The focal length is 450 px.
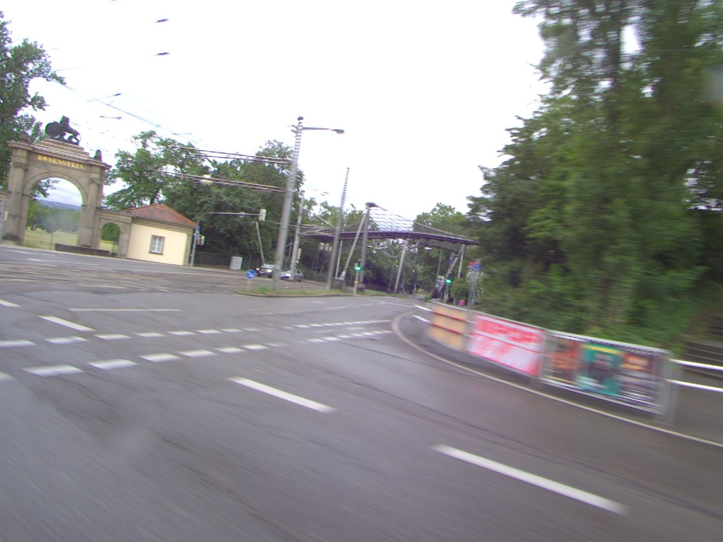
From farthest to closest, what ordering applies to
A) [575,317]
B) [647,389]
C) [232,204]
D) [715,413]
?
[232,204]
[575,317]
[715,413]
[647,389]

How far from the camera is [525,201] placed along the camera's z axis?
62.6 ft

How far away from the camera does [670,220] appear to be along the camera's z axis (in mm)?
14022

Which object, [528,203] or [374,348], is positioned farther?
[528,203]

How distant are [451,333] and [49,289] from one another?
1118 cm

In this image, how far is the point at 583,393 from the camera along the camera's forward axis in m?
7.38

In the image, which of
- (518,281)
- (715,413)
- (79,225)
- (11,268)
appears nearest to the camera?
(715,413)

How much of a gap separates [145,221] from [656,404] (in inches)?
1827

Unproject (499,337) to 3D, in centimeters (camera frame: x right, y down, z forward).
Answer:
(287, 133, 899)

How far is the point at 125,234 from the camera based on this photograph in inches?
1681

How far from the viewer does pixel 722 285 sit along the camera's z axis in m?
19.0

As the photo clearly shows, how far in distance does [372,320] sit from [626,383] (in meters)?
11.7

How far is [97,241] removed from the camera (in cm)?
4179

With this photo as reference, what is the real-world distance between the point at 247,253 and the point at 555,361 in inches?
2170

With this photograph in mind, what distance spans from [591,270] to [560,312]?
10.4ft

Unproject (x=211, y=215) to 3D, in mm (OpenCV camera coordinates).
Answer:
(-16139, -5764, 49752)

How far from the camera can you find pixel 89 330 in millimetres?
7987

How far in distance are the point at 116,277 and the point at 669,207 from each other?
69.2 ft

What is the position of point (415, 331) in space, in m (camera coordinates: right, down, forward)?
(1.77, 1.92, 14.51)

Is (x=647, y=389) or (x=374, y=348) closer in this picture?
(x=647, y=389)

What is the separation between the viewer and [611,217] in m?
11.9

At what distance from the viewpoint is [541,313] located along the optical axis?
54.2ft

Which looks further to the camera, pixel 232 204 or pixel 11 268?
pixel 232 204
